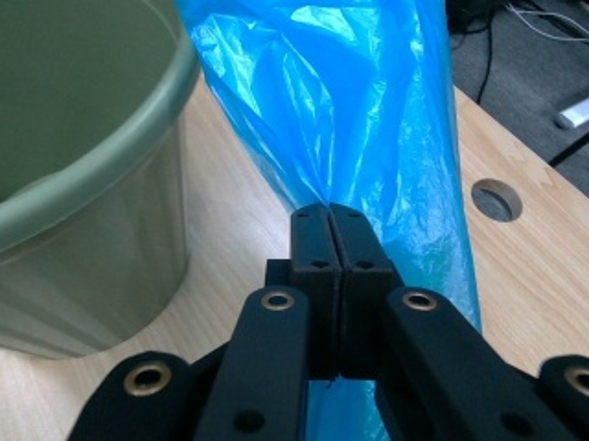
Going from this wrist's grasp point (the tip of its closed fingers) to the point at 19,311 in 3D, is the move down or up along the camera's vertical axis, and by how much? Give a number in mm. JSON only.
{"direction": "down", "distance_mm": 33}

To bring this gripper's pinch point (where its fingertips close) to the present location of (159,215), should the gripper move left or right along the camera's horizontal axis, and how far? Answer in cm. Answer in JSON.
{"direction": "left", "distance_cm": 7.4}

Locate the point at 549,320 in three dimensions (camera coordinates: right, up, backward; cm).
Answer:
(20.6, -8.1, -32.6)

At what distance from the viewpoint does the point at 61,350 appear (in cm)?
24.0

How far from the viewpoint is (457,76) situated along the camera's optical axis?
4.740 ft

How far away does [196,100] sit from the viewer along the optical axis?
1.348 ft

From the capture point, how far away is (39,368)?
0.266 metres

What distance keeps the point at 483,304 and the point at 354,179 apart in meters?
0.243

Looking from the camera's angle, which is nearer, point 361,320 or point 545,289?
point 361,320

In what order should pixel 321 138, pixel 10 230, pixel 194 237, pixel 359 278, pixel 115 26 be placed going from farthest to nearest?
1. pixel 194 237
2. pixel 115 26
3. pixel 321 138
4. pixel 10 230
5. pixel 359 278

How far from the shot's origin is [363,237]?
9.3cm

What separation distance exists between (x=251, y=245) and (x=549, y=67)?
5.511 feet

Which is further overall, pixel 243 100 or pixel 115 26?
pixel 115 26

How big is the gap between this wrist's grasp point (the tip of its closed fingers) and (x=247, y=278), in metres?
0.213

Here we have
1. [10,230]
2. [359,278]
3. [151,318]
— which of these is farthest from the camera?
[151,318]

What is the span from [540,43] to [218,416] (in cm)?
198.7

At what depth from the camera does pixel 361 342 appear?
81mm

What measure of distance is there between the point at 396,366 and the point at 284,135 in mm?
89

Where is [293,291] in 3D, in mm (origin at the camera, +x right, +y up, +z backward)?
(0, -13, -76)

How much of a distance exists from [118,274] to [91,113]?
159 millimetres

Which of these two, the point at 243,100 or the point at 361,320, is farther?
the point at 243,100

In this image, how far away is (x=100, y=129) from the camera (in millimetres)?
308

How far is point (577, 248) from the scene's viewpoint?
1.197ft

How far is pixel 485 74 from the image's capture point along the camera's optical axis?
146.6 cm

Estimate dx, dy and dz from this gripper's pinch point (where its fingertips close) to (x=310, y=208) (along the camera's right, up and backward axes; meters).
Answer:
(-0.001, 0.010, -0.011)

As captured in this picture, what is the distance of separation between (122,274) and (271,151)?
0.115 meters

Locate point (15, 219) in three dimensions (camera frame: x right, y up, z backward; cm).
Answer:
(-8.0, 0.0, -11.2)
